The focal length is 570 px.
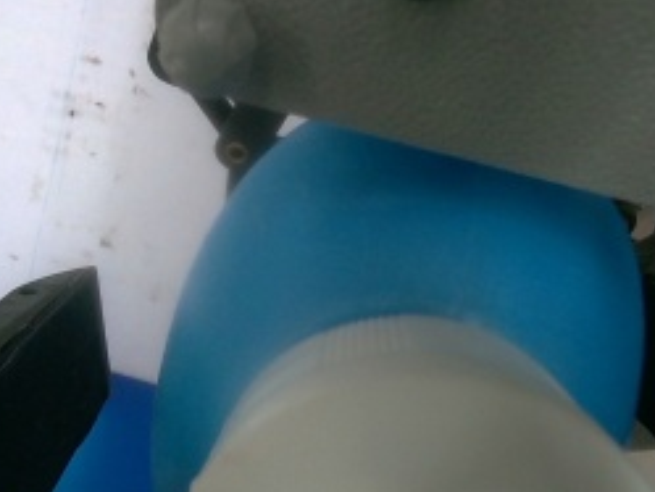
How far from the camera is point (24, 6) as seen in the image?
0.306m

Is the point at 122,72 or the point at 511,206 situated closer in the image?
the point at 511,206

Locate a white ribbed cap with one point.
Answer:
(432, 461)

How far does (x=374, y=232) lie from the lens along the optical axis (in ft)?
0.224

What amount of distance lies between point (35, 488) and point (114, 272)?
273 mm

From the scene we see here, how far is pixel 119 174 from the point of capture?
32.3cm

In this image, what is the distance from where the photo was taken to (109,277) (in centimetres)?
33.6

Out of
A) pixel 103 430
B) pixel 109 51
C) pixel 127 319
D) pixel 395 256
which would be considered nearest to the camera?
pixel 395 256

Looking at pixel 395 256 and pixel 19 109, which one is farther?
pixel 19 109

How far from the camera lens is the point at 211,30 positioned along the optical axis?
59 mm

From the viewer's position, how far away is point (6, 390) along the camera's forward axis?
0.227 feet

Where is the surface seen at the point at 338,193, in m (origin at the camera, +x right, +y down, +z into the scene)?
(0.001, -0.007, 0.072)

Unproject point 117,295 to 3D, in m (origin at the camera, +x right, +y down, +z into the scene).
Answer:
(-0.127, 0.030, 0.338)

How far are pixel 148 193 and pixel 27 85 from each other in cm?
9.0

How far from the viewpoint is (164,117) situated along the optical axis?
0.317 m

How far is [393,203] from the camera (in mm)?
69

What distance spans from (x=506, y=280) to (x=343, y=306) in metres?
0.019
